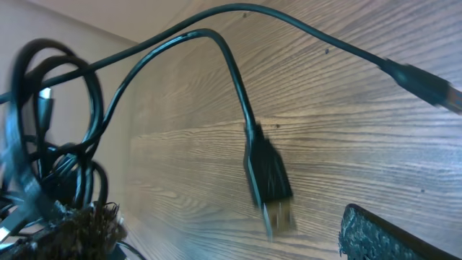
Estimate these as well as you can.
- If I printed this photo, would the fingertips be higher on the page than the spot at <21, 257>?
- yes
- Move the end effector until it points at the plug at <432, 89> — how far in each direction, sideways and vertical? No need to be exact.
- 188 millimeters right; 15 millimeters up
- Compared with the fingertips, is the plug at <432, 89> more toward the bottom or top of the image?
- top
